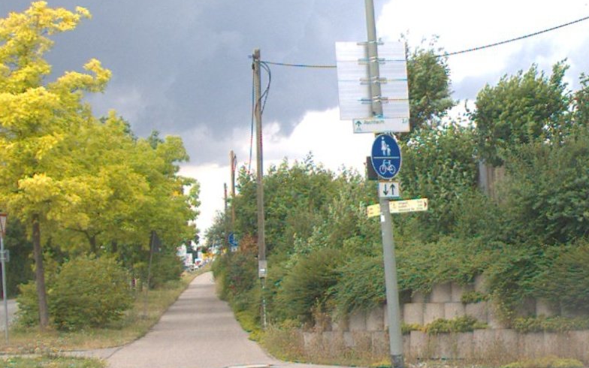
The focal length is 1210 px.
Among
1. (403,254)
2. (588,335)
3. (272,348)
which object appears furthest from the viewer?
(272,348)

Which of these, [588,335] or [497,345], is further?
[497,345]

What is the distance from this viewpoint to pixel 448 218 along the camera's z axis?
68.9ft

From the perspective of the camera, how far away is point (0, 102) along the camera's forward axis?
27.2 meters

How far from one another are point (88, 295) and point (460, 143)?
1424 cm

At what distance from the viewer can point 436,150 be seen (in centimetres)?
2179

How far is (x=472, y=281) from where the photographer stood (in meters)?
17.7

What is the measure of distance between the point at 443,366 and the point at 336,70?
4.06 m

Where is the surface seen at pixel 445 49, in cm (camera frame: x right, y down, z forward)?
(290, -248, 2344)

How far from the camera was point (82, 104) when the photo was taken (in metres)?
30.9

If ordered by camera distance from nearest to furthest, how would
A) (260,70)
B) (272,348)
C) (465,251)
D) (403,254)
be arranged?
(465,251) < (403,254) < (272,348) < (260,70)

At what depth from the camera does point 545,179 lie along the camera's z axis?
16087 mm

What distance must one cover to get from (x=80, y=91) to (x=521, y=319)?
16.4 meters

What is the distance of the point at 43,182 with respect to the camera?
26.6m

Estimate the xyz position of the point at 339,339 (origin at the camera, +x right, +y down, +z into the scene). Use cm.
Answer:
(71, 239, 1962)

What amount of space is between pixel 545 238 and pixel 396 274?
302 cm

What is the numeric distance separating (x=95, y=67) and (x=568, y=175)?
17.4 meters

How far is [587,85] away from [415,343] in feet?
15.1

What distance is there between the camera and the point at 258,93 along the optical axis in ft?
98.2

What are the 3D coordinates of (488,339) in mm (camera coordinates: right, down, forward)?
(2726, 2083, 16858)

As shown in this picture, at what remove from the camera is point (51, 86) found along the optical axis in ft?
99.8

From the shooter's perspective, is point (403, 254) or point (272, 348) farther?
point (272, 348)

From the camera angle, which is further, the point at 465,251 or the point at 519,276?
the point at 465,251
